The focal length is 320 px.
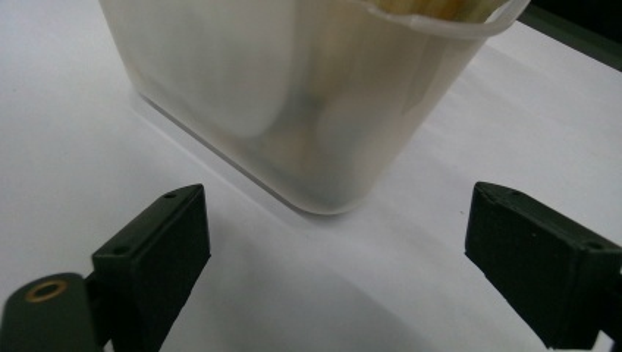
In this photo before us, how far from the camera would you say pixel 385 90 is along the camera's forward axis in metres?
0.081

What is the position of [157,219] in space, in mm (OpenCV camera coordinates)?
(-34, 10, 70)

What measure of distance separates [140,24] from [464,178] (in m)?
0.172

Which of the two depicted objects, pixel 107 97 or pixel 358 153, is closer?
pixel 358 153

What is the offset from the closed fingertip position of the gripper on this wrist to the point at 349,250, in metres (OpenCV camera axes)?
(0.008, 0.025, 0.022)

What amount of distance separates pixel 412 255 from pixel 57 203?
0.142 m

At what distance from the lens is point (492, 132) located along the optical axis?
0.703ft

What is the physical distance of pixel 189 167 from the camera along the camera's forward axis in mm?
138

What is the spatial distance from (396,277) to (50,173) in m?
0.143

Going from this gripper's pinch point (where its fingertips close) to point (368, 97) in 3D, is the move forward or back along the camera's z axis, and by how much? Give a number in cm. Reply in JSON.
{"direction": "back", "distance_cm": 2.9}

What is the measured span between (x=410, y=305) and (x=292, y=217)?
59mm

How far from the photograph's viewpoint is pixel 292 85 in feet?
0.298

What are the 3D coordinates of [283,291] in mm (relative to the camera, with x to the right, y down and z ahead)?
(-10, 43, 117)

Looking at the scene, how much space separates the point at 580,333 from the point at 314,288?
0.078 m

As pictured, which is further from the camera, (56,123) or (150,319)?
(56,123)

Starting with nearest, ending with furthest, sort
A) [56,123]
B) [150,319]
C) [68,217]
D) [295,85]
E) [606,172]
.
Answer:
[150,319] < [295,85] < [68,217] < [56,123] < [606,172]

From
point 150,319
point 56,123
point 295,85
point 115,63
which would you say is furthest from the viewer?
point 115,63

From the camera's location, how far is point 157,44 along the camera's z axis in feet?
0.384

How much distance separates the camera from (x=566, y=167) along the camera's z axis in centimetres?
21.2

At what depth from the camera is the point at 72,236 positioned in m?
0.110

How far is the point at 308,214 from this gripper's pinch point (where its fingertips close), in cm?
3.1

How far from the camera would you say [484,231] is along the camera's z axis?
9.0 centimetres

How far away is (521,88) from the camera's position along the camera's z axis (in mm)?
265

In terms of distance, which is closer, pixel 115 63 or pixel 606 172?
pixel 115 63

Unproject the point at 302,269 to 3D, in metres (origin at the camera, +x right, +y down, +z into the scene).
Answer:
(-0.003, 0.036, 0.124)

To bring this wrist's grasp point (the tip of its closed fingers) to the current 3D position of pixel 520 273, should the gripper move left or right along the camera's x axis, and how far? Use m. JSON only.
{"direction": "right", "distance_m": 0.042}
